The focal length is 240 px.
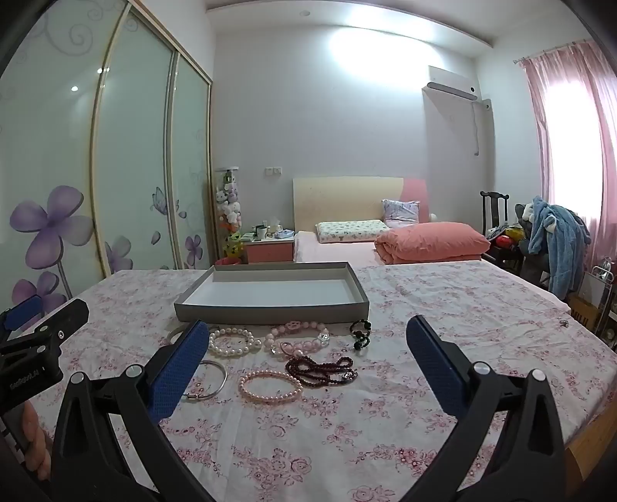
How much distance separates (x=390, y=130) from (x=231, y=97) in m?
1.806

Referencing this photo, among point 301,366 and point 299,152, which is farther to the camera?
point 299,152

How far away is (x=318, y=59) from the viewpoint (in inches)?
80.74

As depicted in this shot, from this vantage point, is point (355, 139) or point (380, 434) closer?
point (380, 434)

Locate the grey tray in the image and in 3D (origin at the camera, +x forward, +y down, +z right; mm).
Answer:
(270,313), at (355, 96, -58)

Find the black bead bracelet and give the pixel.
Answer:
(361, 334)

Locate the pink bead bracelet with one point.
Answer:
[297, 340]

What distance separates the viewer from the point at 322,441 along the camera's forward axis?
0.163 meters

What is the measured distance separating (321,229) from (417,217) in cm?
107.5

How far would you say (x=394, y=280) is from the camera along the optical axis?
1.703 feet

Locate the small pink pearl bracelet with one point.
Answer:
(270, 386)

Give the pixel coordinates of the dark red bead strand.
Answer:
(320, 371)

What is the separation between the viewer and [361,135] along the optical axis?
230.0 centimetres

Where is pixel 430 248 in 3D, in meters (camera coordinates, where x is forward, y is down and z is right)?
(1.271, -0.015, 0.714)

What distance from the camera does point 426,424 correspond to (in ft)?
0.534

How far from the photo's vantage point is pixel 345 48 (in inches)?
79.01

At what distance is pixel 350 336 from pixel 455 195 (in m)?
2.879

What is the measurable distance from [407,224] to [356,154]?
0.897 metres

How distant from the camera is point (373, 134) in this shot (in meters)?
2.300

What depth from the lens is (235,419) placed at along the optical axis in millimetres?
185

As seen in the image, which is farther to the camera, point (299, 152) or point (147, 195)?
point (299, 152)

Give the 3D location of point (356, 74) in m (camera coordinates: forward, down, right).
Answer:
(2.110, -1.981, 0.537)
